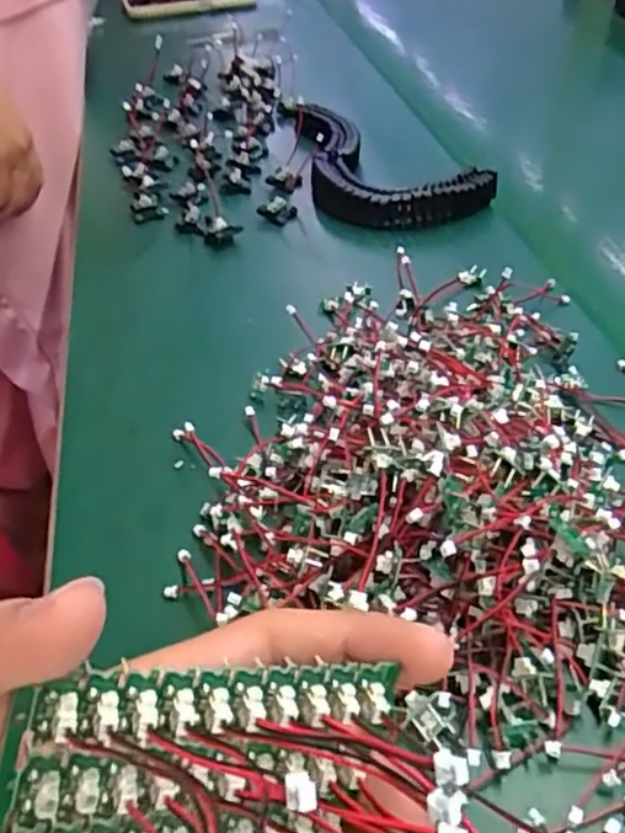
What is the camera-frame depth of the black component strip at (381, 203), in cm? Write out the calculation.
Edges: (283, 114), (495, 196)
True size across the view ~ 17.6 cm
Size in the image = sqrt((495 - 283)**2 + (196 - 114)**2) = 227 px
Focal length ~ 740 px
Depth = focal length * true size / size in the image = 740 * 17.6 / 227 = 57.4 cm
